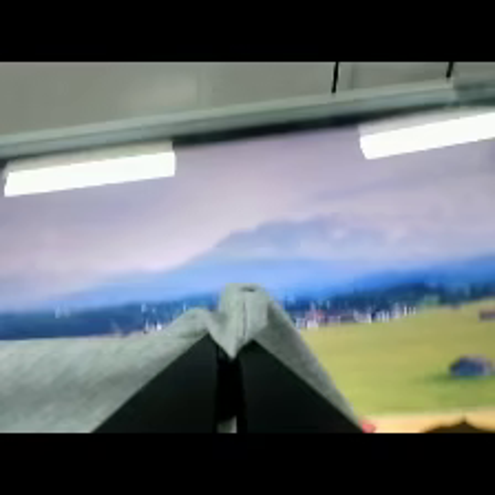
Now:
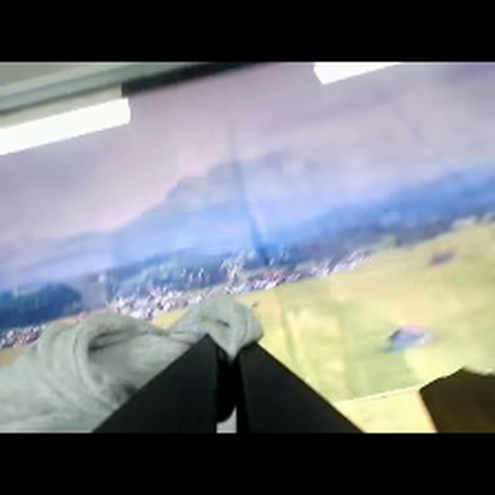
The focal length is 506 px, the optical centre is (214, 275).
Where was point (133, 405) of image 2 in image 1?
on the gripper
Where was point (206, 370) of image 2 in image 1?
on the gripper
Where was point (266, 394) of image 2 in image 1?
on the gripper
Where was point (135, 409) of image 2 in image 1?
on the gripper
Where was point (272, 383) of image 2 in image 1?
on the gripper
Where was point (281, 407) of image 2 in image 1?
on the gripper
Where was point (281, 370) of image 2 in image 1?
on the gripper
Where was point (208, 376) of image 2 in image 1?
on the gripper
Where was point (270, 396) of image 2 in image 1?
on the gripper
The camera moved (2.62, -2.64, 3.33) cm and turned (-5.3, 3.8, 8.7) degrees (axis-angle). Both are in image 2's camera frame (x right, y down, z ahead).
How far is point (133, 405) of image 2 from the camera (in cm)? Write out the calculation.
Same point in image 1: it moves with the camera, so can't triangulate
Depth ≈ 10.9 cm
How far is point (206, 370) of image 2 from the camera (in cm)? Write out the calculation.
Same point in image 1: it moves with the camera, so can't triangulate
Depth ≈ 13.0 cm
